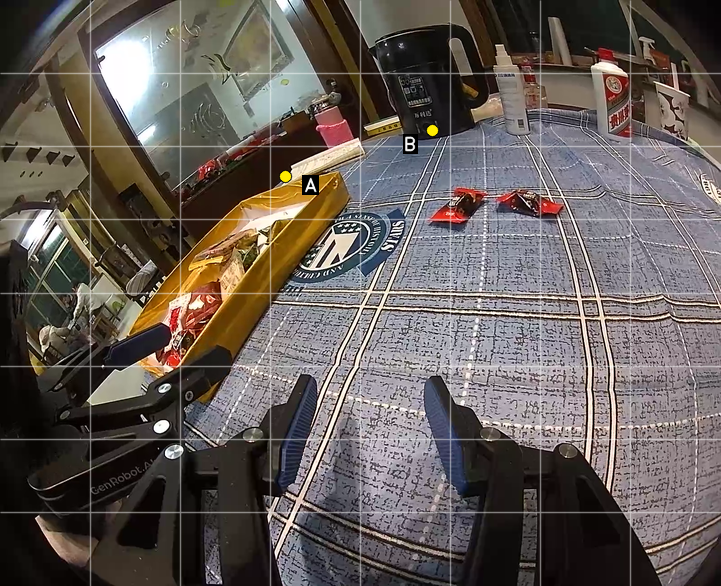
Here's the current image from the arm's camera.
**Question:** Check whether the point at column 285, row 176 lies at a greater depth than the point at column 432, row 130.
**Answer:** yes

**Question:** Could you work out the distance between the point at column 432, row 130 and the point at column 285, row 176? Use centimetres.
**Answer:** 114.6 centimeters

